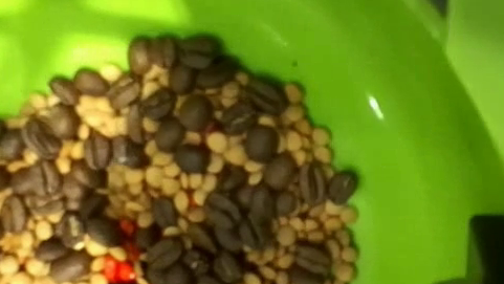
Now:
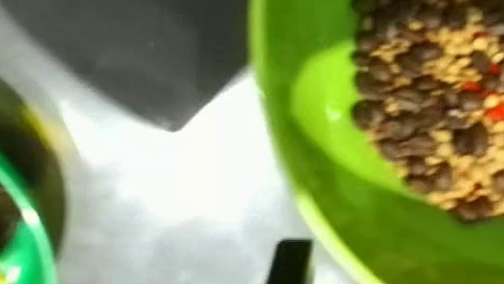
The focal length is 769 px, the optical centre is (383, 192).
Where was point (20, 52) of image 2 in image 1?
out of view
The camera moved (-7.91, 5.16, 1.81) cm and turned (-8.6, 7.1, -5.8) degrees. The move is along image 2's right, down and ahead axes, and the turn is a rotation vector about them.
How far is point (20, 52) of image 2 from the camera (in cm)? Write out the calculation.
Same point in image 1: out of view, so can't triangulate
Depth by eye ≈ 26.5 cm
